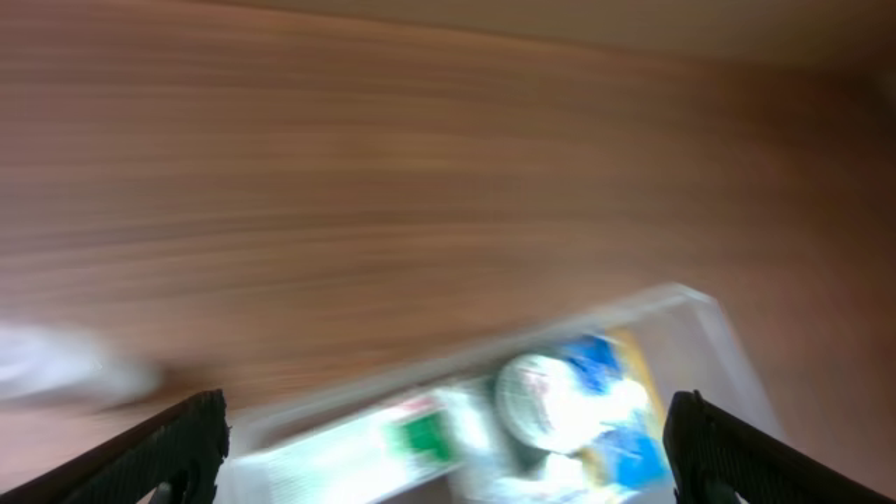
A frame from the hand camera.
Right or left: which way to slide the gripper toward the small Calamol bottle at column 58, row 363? left
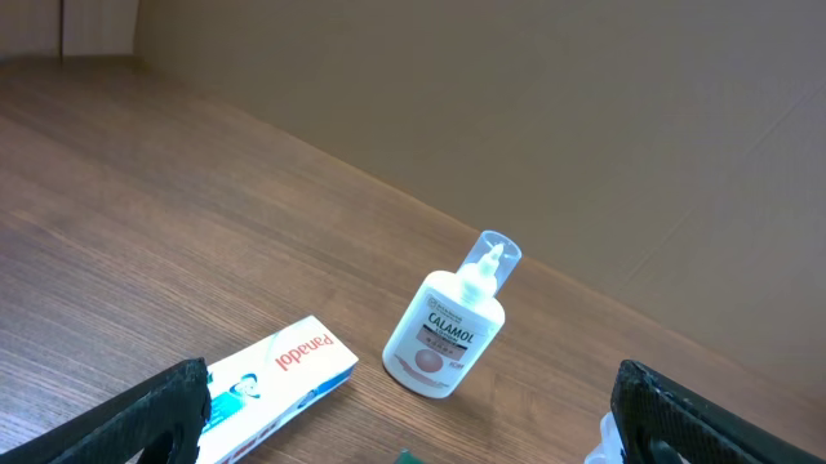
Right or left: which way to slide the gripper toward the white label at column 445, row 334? right
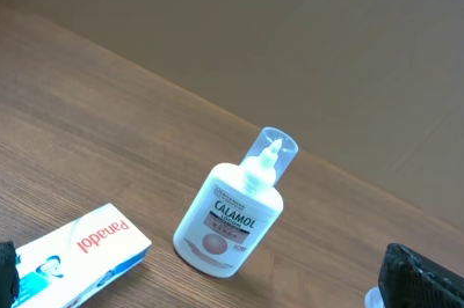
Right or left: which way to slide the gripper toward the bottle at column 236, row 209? right
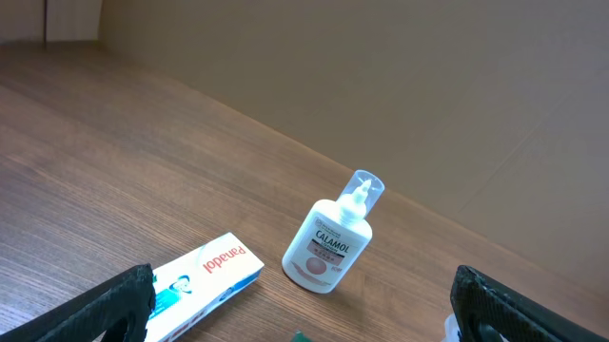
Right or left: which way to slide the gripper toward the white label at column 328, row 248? right
